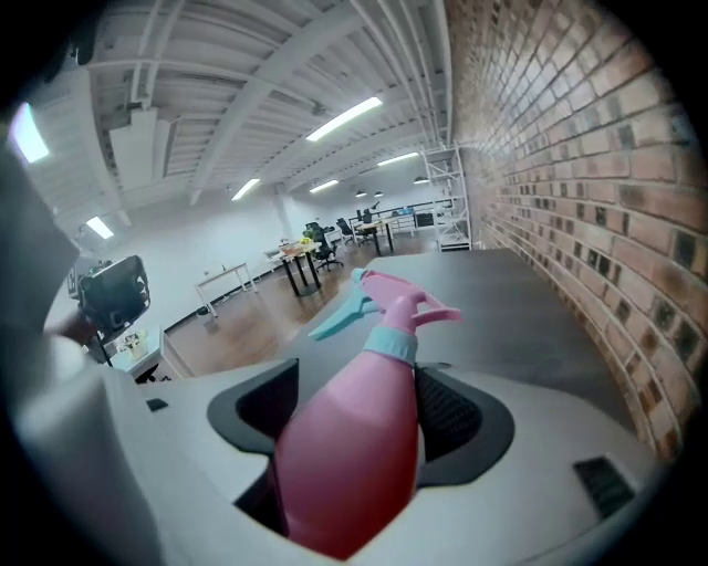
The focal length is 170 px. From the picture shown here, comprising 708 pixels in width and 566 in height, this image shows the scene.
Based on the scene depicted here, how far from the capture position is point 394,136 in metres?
3.350

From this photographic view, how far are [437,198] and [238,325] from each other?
4447mm

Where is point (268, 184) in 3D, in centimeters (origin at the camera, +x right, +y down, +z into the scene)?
(-304.1, -322.2, 497.3)

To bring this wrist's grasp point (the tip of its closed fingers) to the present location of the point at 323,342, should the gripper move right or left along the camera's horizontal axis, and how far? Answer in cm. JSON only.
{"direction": "left", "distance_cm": 8.5}

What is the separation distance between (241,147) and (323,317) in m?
3.751

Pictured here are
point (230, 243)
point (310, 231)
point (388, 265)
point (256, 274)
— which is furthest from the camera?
point (256, 274)

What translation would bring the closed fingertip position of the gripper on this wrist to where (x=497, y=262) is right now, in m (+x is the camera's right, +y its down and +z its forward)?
(0.647, -0.114, 0.504)

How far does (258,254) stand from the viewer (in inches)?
190.80

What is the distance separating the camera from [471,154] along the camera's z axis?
4.874 feet

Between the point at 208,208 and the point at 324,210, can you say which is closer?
the point at 208,208

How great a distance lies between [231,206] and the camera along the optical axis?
4.056m

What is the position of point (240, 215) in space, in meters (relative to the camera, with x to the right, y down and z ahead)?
(-3.498, -1.865, 4.302)

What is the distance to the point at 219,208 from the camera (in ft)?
12.358

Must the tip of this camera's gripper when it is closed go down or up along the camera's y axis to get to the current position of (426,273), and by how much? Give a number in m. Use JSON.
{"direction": "up", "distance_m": 0.064}

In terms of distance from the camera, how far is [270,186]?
5.061 m

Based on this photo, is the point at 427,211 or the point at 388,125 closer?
the point at 388,125

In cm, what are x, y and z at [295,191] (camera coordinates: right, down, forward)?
(-230.0, -327.4, 582.6)

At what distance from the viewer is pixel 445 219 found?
3.038 m

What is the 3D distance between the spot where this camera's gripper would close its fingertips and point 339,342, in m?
0.362

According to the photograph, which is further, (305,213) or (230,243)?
(305,213)

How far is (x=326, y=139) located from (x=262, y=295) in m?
3.913

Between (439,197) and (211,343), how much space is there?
4918 mm

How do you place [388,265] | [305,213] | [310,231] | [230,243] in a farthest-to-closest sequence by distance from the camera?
[305,213] → [230,243] → [310,231] → [388,265]

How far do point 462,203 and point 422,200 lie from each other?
2522 mm

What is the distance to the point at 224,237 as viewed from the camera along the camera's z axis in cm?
394.5

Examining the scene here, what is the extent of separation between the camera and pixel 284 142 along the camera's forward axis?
277.8cm

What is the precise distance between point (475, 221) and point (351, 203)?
4760 mm
